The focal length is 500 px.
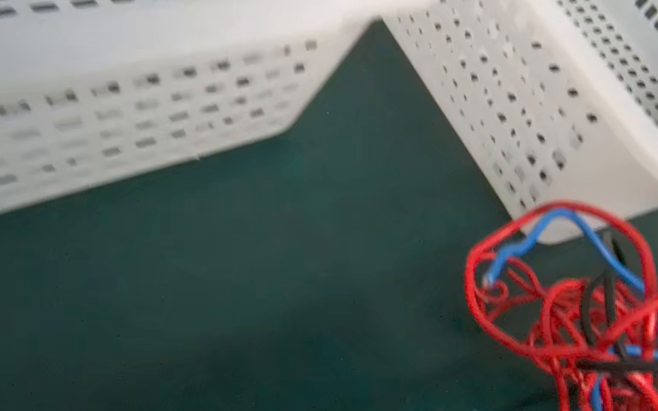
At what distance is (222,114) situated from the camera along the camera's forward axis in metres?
0.189

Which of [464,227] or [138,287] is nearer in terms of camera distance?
[138,287]

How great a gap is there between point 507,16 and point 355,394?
0.143 meters

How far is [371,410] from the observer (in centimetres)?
18.7

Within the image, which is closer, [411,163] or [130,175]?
[130,175]

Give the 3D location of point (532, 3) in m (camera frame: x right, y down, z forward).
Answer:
(0.065, -0.059, 0.155)

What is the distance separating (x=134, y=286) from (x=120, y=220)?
0.087 feet

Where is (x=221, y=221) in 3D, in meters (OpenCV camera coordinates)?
(-0.042, 0.007, 0.215)

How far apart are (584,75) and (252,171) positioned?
14.0 cm

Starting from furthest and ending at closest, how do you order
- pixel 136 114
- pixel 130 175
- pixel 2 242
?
pixel 130 175 → pixel 2 242 → pixel 136 114

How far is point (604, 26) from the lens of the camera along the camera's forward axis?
341 millimetres

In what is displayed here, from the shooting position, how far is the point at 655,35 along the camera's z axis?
33.3 centimetres

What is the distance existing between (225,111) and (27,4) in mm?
119

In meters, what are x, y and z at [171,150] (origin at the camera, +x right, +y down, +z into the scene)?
(-0.058, -0.019, 0.202)

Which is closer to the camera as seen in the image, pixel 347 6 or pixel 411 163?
pixel 347 6

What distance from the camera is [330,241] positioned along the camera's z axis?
0.220 metres

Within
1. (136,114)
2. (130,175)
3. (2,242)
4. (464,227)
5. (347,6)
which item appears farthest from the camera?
(464,227)

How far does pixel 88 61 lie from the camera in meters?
0.111

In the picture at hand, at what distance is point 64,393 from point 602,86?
19.2 centimetres

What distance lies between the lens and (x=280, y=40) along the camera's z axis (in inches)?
5.07

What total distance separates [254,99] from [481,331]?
0.129 meters

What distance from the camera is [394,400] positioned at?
19.1 centimetres

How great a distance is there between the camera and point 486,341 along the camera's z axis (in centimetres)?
21.0
